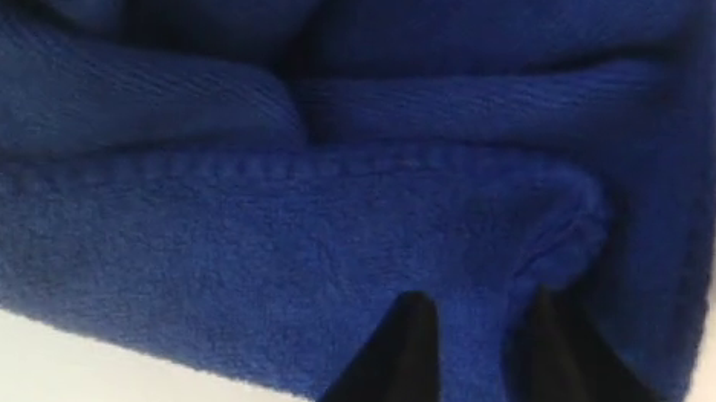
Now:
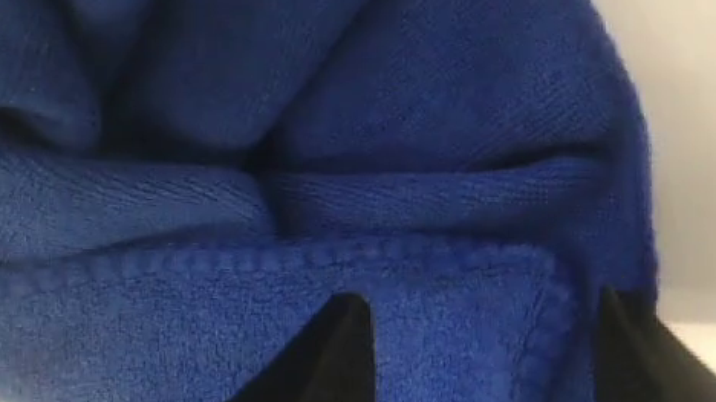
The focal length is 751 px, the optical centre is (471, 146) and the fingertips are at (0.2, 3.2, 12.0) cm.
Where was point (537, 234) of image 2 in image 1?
[591, 146]
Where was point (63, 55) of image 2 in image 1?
out of view
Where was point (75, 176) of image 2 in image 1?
[96, 61]
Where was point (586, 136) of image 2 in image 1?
[656, 35]
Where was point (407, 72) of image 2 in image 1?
out of view
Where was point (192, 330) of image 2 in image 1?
[216, 241]
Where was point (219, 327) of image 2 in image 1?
[247, 238]
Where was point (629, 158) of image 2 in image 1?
[703, 60]
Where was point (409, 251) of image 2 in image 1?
[452, 161]
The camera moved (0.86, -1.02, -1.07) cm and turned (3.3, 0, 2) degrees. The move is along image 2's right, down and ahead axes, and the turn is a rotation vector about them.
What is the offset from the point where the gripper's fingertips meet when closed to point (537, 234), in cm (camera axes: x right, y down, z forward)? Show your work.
Match in image 1: (591, 146)
Lens distortion: small
Without the rotation = (591, 146) rotated by (-3.3, 0, -2) degrees = (592, 185)
Shift in x = 592 − 537 = 55 px
Pixels from centre = 592 − 471 = 121 px
Depth = (focal length × move right − pixels from centre × move ahead) ÷ shift = (751 × 0.86 − 121 × (-1.07)) ÷ 55 = (645.86 − (-129.47)) ÷ 55 = 775.33 ÷ 55 = 14.1 cm
Right of the camera = (x − centre x) × depth ÷ focal length = (537 − 471) × 14.1 ÷ 751 = 1.2 cm
Down from the camera = (y − centre y) × depth ÷ focal length = (234 − 146) × 14.1 ÷ 751 = 1.7 cm
From the fingertips = (right, down, depth) − fingertips = (1.2, 1.7, 14.1) − (0.2, 3.2, 12.0) = (1.0, -1.5, 2.1) cm
Between the fingers? no
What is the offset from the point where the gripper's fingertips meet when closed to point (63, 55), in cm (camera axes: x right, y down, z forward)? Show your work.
Match in image 1: out of view, so can't triangulate
Depth ≈ 12.8 cm
Right of the camera = (x − centre x) × depth ÷ focal length = (63 − 471) × 12.8 ÷ 751 = -7.0 cm
Down from the camera = (y − centre y) × depth ÷ focal length = (55 − 146) × 12.8 ÷ 751 = -1.6 cm
From the fingertips = (right, down, depth) − fingertips = (-7.0, -1.6, 12.8) − (0.2, 3.2, 12.0) = (-7.2, -4.8, 0.8) cm
Between the fingers? no
